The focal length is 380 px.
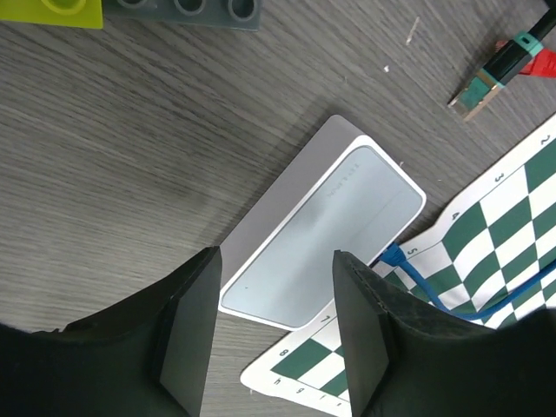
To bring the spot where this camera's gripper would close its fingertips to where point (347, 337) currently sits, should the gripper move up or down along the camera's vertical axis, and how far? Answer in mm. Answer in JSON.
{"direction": "down", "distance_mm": 19}

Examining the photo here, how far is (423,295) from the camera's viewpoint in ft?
0.934

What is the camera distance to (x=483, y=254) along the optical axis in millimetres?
295

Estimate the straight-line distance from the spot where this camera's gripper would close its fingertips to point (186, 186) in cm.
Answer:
4.7

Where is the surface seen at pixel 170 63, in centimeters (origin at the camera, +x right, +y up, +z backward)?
(-3.6, 4.9, -12.7)

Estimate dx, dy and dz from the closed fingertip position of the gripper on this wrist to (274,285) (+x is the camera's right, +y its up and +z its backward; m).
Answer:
(0.000, -0.015, -0.014)

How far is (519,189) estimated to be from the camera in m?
0.260

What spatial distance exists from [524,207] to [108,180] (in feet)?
0.927

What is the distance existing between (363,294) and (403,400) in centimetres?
3.2

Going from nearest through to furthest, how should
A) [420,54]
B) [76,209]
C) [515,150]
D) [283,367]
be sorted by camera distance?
[76,209]
[420,54]
[515,150]
[283,367]

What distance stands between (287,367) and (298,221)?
6.70 inches

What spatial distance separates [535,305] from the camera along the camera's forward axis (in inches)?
16.14

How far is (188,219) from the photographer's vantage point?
166 millimetres

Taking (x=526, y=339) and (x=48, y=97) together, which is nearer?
(x=526, y=339)

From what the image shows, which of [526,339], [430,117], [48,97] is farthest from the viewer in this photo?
[430,117]

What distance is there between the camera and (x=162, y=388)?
74 mm

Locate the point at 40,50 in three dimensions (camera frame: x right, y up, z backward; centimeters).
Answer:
(-7.1, 4.7, -11.1)

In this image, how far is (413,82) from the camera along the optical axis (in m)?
0.172

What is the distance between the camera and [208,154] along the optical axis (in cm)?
15.2

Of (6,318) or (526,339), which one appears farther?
(6,318)

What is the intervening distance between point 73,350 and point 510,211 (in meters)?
0.299

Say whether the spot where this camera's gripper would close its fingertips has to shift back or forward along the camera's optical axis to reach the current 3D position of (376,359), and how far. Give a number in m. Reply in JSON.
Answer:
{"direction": "back", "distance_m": 0.073}

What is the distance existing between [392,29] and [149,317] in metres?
0.142

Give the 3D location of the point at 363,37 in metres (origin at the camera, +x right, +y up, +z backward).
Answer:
(0.034, 0.068, -0.150)

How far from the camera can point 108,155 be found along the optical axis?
0.137 m

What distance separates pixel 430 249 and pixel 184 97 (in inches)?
7.67

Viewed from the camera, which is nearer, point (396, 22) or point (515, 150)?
point (396, 22)
